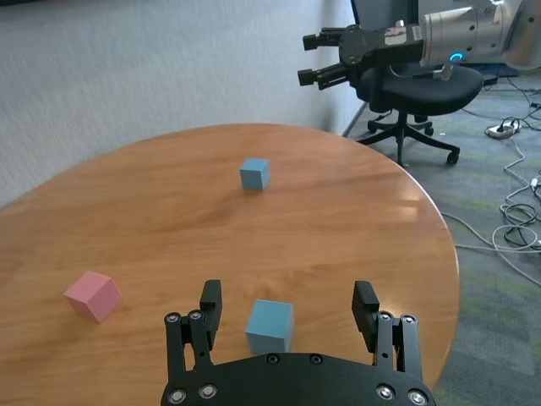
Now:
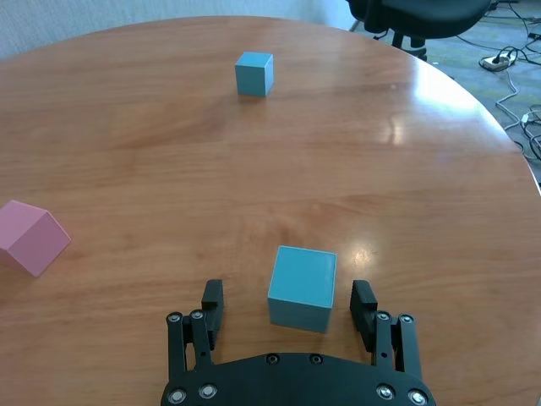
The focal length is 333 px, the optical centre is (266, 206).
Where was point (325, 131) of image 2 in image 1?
[304, 216]
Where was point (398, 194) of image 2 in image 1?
[351, 263]
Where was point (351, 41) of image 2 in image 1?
[332, 142]
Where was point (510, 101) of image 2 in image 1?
[518, 166]
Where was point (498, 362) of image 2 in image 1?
hidden
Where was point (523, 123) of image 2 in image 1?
[533, 186]
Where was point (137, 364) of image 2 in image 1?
[163, 379]
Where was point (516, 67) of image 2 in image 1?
[521, 134]
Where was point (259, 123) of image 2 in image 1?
[257, 211]
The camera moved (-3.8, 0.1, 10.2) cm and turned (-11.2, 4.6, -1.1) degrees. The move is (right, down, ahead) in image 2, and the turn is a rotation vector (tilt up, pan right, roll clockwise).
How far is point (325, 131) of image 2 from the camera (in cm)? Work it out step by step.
Match in image 1: (304, 216)
Lens distortion: small
Corrected for the turn = (304, 216) rotated by (11.2, -4.6, 1.1) degrees = (278, 151)
Disparity in x = 278 - 325 = -47 px
Pixels from centre = 278 - 266 = 12 px
Depth = (focal length × move right - pixels from centre × move ahead) / disparity = (333 × (-3.8) - 12 × 10.2) / (-47) = (-1265.4 - 122.4) / (-47) = -1387.8 / (-47) = 29.5 cm
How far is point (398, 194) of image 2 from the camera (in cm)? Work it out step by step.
Match in image 1: (351, 263)
Lens distortion: small
Corrected for the turn = (351, 263) rotated by (11.2, -4.6, 1.1) degrees = (322, 198)
Disparity in x = 322 - 398 = -76 px
Pixels from centre = 322 - 266 = 56 px
Depth = (focal length × move right - pixels from centre × move ahead) / disparity = (333 × (-3.8) - 56 × 10.2) / (-76) = (-1265.4 - 571.2) / (-76) = -1836.6 / (-76) = 24.2 cm
